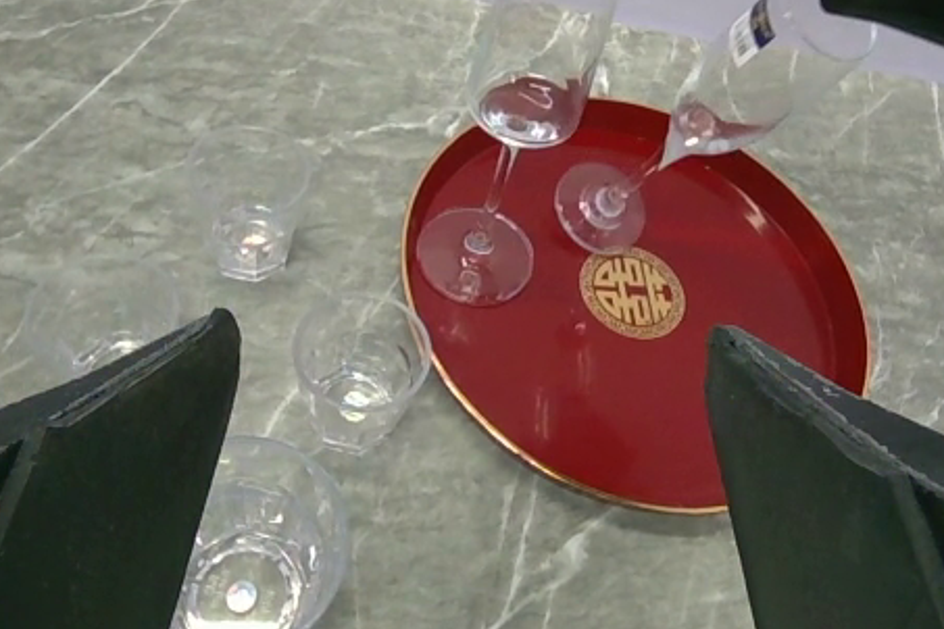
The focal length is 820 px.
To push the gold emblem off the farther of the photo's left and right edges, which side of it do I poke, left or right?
right
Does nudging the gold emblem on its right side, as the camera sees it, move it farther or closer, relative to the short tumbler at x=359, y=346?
closer
